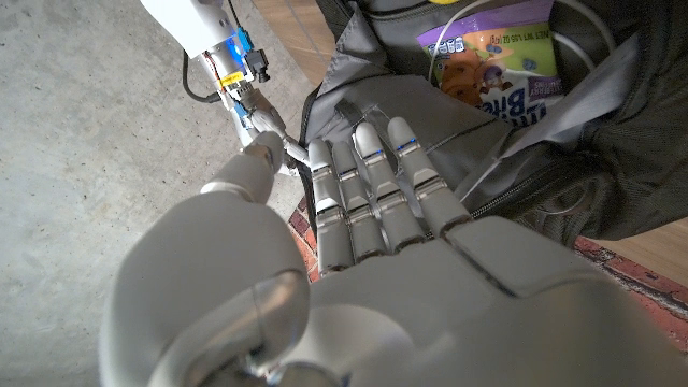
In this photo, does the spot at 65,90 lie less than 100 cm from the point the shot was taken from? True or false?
True.
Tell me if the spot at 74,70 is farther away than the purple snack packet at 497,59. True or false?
True.
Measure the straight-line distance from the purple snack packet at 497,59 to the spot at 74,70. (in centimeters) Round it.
The Euclidean distance from the purple snack packet at 497,59 to the spot at 74,70 measures 89 cm.
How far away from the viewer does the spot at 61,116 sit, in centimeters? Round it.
The z-distance from the camera to the spot at 61,116 is 60 cm.
